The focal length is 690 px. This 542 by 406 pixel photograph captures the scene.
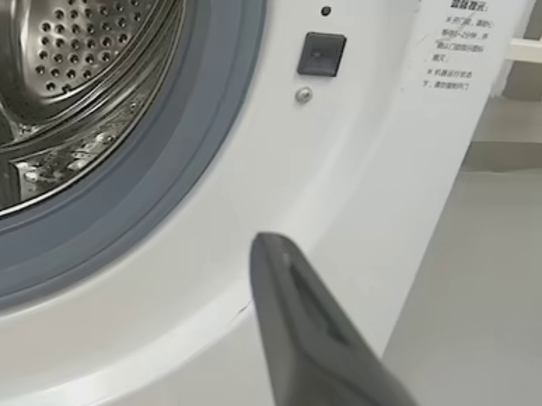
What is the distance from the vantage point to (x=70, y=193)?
36.9cm

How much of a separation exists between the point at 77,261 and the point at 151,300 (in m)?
0.053

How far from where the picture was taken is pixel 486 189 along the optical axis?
1385 mm

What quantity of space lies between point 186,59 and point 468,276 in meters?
0.871

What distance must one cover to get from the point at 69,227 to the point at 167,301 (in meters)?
0.073

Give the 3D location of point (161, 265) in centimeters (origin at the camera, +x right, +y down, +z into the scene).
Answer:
(-6.0, 3.5, 37.7)

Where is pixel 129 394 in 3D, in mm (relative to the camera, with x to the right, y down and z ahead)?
(-81, 109, 395)

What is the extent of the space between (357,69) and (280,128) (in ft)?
0.156

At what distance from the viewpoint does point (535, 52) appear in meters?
1.568

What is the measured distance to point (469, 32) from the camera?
13.57 inches

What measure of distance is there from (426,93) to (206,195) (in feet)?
0.395

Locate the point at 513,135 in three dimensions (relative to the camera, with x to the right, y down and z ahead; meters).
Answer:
(0.492, -0.144, 1.532)

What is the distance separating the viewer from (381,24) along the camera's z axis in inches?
13.35

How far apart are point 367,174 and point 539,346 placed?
72.4 cm

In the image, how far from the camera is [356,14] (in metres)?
0.336

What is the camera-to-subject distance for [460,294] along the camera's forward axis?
107.0 centimetres

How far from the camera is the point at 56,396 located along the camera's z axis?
391 millimetres

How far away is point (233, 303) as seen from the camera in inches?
15.57
